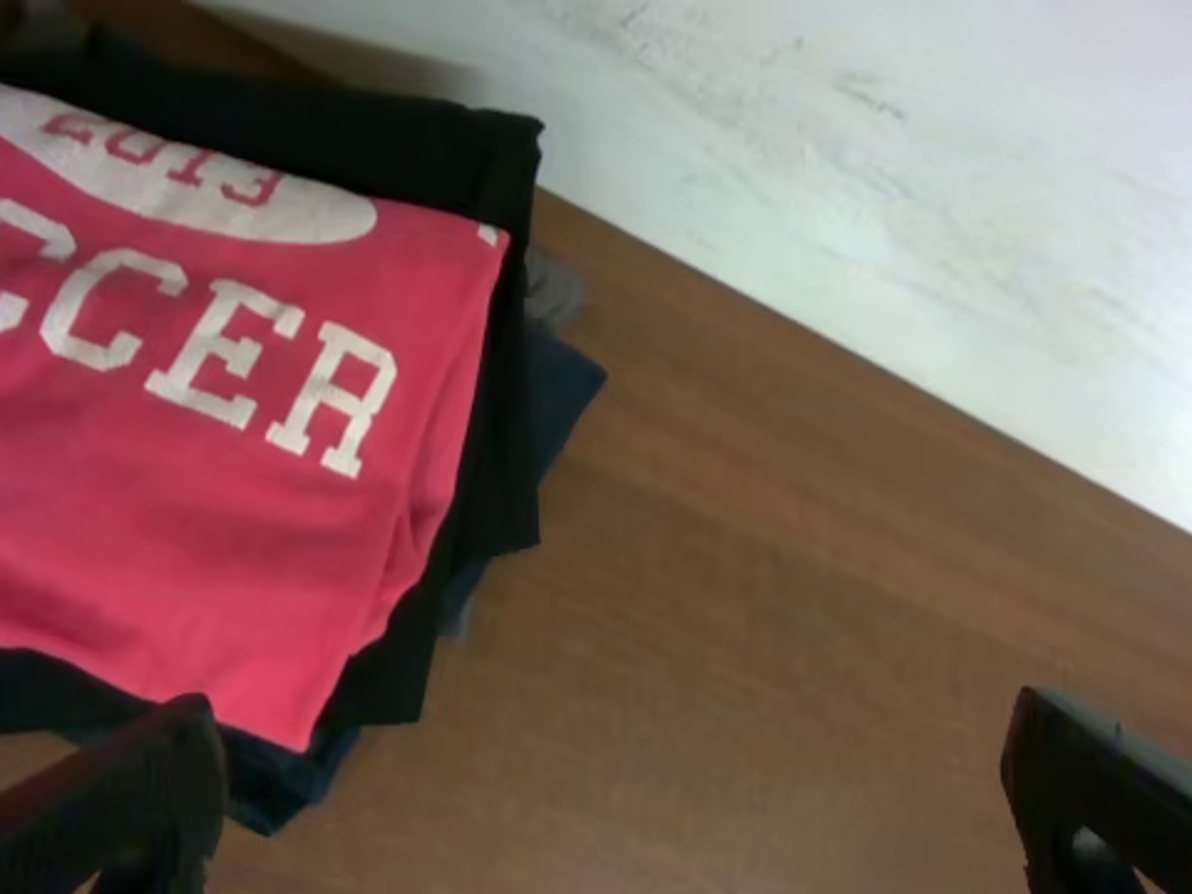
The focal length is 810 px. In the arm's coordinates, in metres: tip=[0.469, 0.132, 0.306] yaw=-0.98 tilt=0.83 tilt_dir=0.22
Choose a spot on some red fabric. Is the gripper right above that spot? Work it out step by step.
Red fabric: pixel (108, 530)
Going straight down, the gripper lands at: (377, 710)
Offset right in the image ≈ -0.098 m
Offset up in the image ≈ 0.057 m
Image right, in the arm's axes = (cos(yaw), sin(yaw)) = (cos(-0.98), sin(-0.98)) = (0.557, -0.830)
Image up, in the arm's axes = (-sin(yaw), cos(yaw)) = (0.830, 0.557)
Move = offset right × image right + offset up × image up = -0.098 × (0.557, -0.830) + 0.057 × (0.830, 0.557) = (-0.007, 0.113) m
New position = tip + move = (0.469, 0.132) + (-0.007, 0.113) = (0.462, 0.245) m
Distance to move = √((-0.007)² + 0.113²) = 0.113 m
Lined up (within 0.02 m)? 0.113 ≥ 0.02, so no
